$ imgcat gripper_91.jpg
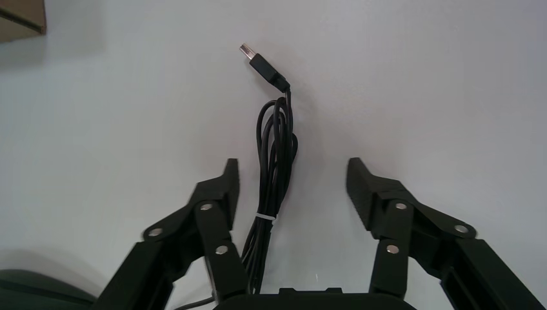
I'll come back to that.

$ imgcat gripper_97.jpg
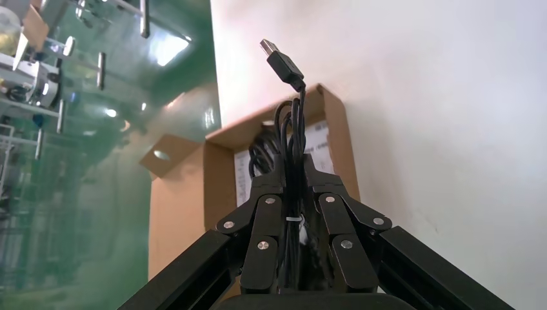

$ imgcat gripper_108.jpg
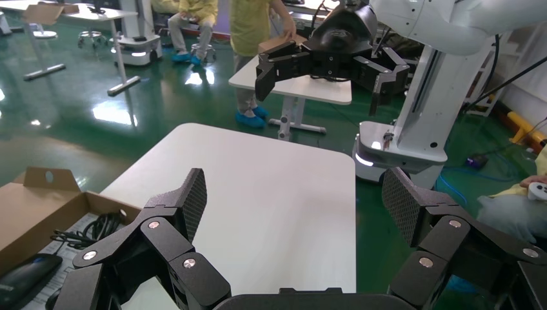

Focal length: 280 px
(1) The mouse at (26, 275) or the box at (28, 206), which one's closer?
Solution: mouse
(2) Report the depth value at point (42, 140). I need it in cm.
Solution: 205.3
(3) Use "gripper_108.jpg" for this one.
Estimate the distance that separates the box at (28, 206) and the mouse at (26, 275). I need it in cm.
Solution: 17.1
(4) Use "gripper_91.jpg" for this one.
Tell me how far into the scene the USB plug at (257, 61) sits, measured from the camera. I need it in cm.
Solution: 17.9
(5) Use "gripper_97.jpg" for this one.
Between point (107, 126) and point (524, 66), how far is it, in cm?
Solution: 307.9
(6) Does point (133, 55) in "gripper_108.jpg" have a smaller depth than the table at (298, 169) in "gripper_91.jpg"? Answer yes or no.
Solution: No
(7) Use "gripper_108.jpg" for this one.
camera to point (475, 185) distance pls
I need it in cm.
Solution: 218.4
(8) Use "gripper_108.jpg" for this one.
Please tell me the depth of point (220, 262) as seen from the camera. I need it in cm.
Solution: 53.4
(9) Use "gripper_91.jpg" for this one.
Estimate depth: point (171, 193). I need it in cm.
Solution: 20.9
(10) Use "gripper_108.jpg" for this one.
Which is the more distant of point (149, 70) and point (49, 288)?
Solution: point (149, 70)
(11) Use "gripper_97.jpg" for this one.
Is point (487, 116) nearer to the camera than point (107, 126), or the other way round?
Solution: point (487, 116)
